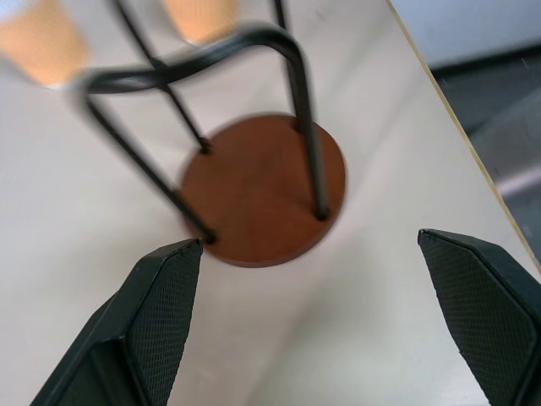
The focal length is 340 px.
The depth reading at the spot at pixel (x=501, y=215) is 7.0 inches.
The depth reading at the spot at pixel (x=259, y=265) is 6.7 inches.
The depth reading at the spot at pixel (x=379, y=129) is 8.2 inches.
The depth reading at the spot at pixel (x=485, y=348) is 2.9 inches.
